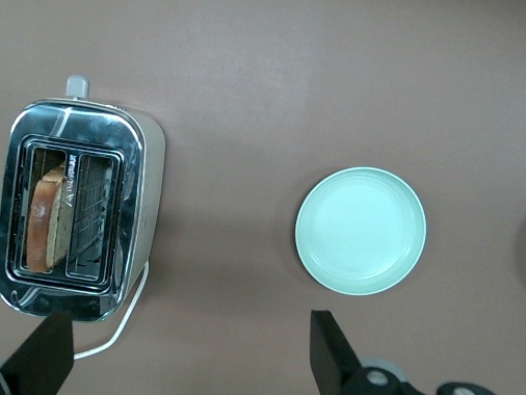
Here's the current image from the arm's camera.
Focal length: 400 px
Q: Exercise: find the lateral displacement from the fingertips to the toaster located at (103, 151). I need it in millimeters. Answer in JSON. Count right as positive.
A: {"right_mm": -115}
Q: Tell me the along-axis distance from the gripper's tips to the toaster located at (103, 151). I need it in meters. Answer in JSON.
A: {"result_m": 0.277}
